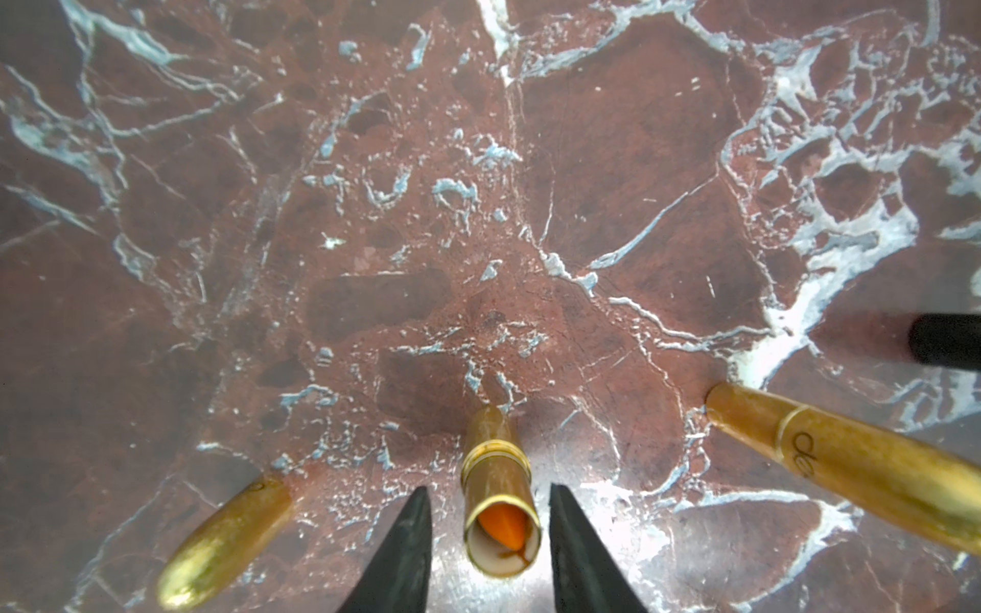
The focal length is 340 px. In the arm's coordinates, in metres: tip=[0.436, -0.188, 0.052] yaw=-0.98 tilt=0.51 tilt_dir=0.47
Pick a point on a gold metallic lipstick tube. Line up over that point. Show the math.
Gold metallic lipstick tube: pixel (502, 528)
Spot straight below the gripper: (490, 499)
Gap right in the picture ≈ 0.001 m
Gap up in the picture ≈ 0.005 m (as if seen from straight overhead; perspective puts the point's pixel below the landing spot)
Picture right, in the arm's axes = (cos(yaw), sin(yaw)) = (cos(-0.98), sin(-0.98)) = (0.557, -0.830)
Picture up, in the arm's axes = (-sin(yaw), cos(yaw)) = (0.830, 0.557)
Move = gap right * picture right + gap up * picture up = 0.001 * (0.557, -0.830) + 0.005 * (0.830, 0.557) = (0.005, 0.002) m
Goal = tip + move = (0.436, -0.188) + (0.005, 0.002) = (0.441, -0.186) m
Length of the move = sqrt(0.005^2 + 0.002^2) = 0.005 m
Lined up to begin with (within 0.02 m)? 0.005 < 0.02, so yes
